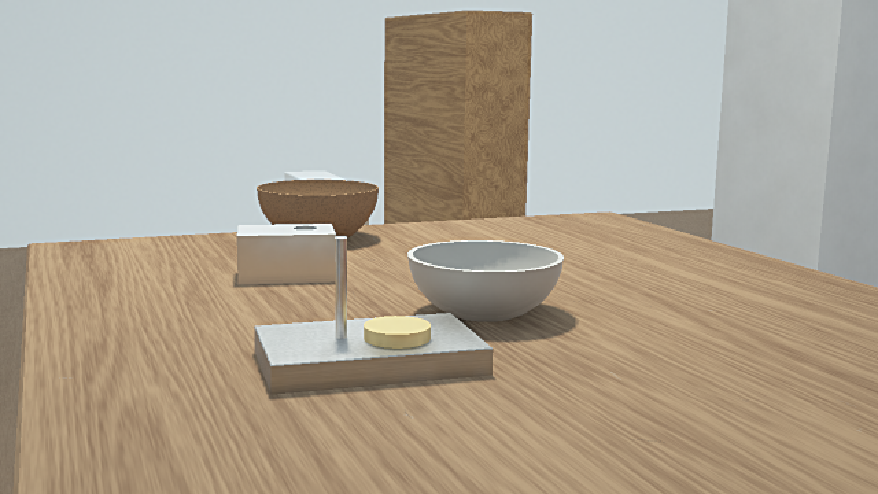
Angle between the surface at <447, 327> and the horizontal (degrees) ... 0
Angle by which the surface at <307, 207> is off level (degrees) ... 78
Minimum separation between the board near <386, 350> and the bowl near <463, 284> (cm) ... 1.6
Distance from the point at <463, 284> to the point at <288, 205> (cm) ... 26.2
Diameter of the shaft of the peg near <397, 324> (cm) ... 3.4
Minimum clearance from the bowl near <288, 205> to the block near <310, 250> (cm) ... 6.7
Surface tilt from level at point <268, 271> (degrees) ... 90
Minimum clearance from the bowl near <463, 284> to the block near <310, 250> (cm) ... 7.7
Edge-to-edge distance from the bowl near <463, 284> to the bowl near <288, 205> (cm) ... 16.5
